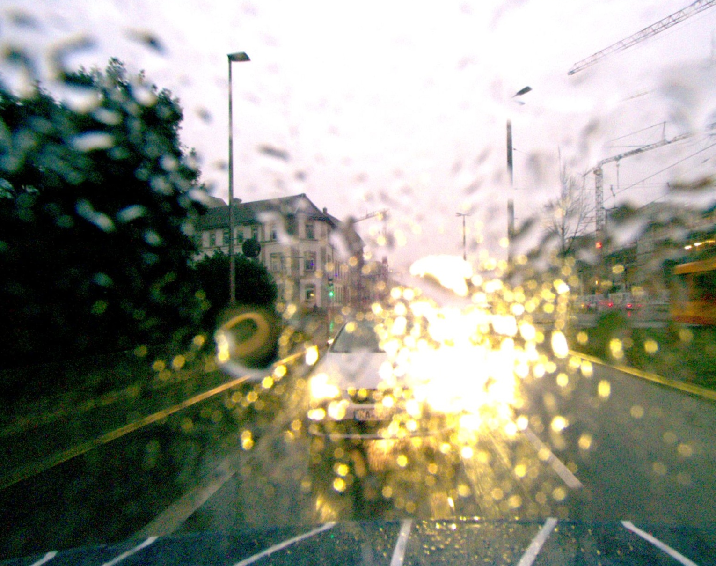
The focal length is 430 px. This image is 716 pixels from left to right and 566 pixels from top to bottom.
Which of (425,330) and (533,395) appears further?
(533,395)

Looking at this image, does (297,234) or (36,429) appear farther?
(297,234)

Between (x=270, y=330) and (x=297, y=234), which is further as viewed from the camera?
(x=297, y=234)

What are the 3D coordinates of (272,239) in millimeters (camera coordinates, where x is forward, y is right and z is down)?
(54769, -10185, -5212)

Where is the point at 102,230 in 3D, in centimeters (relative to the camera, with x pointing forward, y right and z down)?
(929, -500, -102)

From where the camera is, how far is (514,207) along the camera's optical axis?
2199 cm

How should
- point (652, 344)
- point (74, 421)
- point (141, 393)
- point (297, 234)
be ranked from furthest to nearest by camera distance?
1. point (297, 234)
2. point (652, 344)
3. point (141, 393)
4. point (74, 421)

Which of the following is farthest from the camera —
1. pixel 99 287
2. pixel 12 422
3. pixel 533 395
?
pixel 99 287

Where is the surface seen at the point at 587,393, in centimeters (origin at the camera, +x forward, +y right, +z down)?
(689, 402, 192)

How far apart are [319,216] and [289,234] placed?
425 cm

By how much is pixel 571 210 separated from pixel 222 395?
566 inches

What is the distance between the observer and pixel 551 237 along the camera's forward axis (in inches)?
658

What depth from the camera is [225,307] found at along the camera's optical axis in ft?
50.4

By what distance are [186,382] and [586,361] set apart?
9219 millimetres

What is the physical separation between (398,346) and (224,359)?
585 centimetres

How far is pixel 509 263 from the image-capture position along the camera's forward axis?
863 inches

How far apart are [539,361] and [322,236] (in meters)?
44.6

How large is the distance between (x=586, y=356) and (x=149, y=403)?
979cm

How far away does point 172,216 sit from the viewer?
1276 centimetres

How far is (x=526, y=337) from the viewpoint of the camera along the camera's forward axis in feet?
53.3

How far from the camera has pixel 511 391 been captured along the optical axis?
24.2 feet

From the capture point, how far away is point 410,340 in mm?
6703

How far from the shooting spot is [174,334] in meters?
12.6
